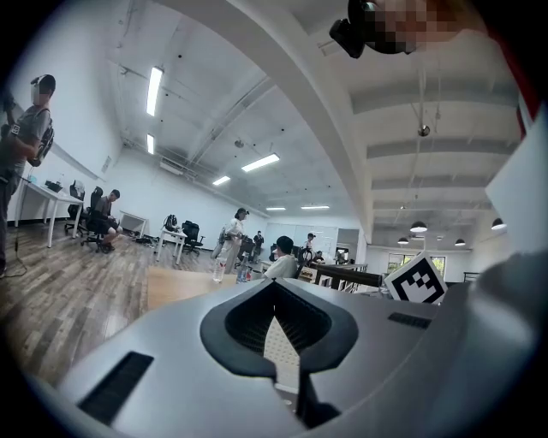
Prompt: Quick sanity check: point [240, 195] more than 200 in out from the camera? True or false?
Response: true

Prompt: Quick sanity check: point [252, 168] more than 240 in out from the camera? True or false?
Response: false

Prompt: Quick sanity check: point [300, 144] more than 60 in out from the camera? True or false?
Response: true

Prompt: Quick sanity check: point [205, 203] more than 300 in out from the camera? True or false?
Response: false

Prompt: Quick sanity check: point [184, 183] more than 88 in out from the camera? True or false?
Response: true

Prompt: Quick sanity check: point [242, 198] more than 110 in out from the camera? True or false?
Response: true

